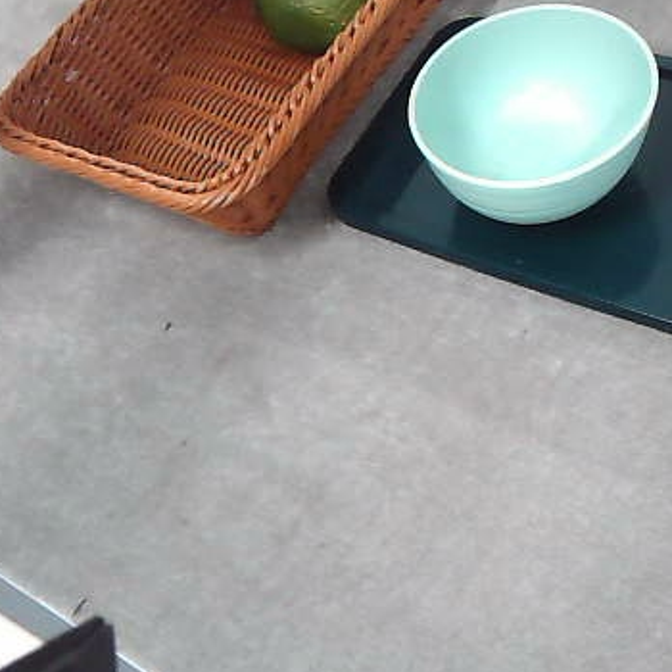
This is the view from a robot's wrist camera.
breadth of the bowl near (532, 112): 11.8 cm
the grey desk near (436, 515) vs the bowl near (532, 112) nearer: the grey desk
